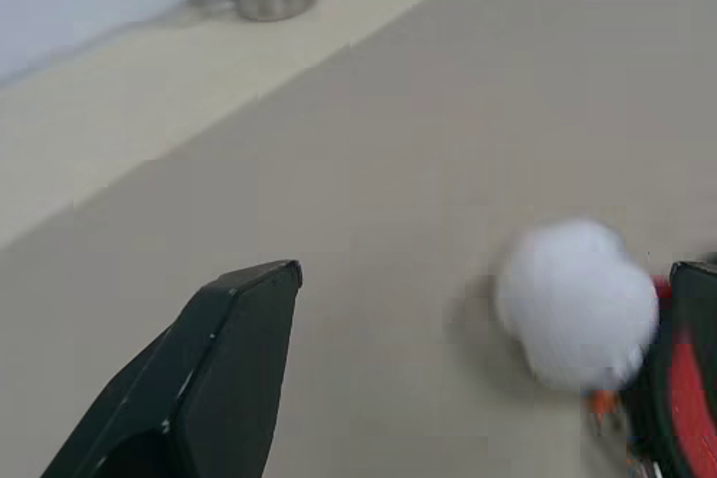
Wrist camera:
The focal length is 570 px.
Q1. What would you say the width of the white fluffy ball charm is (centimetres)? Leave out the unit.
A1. 5.6

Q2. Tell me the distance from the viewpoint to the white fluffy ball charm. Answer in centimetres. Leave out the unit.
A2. 21.6

